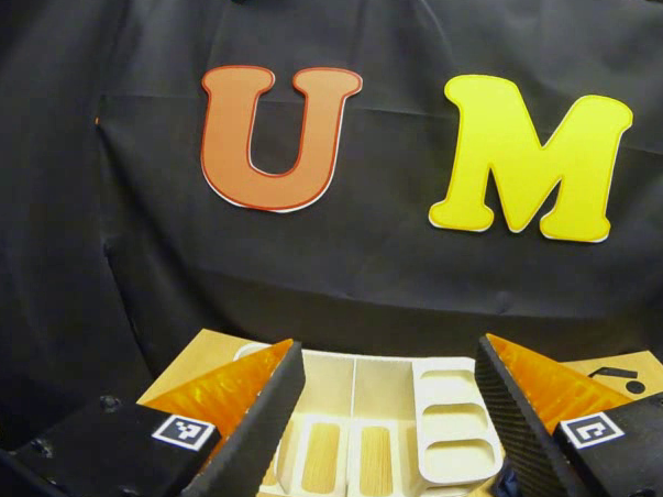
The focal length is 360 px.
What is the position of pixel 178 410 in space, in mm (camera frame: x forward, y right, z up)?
(87, -48, -56)

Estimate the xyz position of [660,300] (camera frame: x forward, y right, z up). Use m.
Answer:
(0.491, 0.680, -0.169)

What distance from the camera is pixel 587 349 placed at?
60.9cm

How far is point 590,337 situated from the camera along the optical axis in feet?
1.95

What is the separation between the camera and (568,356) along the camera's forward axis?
628 mm

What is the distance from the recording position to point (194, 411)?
8.9cm

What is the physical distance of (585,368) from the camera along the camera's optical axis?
57.0 cm

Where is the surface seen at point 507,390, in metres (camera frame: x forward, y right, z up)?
(0.093, 0.053, -0.055)

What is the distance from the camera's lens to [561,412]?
7.3 centimetres

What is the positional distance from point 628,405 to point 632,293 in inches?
28.14

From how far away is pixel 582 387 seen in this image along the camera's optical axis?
81 mm

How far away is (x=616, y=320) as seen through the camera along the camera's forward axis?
21.91 inches

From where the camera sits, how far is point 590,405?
0.07m
